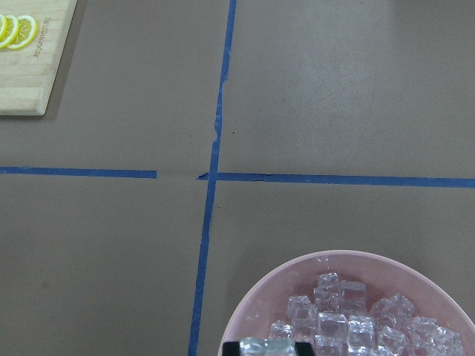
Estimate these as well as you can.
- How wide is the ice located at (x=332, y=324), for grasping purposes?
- Approx. 2.5 centimetres.
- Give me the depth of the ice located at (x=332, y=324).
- Approx. 31.0 centimetres.
